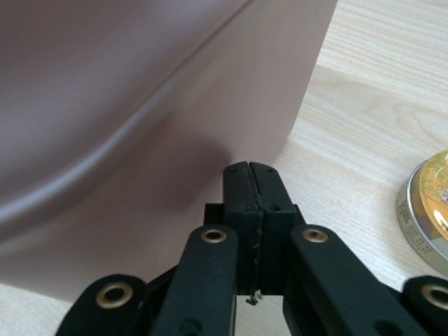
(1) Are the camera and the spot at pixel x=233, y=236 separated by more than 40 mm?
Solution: yep
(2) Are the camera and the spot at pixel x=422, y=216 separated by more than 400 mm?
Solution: nope
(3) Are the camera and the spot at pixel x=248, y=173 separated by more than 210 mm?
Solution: nope
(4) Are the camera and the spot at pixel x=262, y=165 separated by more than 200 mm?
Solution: nope
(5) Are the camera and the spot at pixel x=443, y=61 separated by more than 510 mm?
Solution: nope
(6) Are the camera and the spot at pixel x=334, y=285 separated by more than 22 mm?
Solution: yep
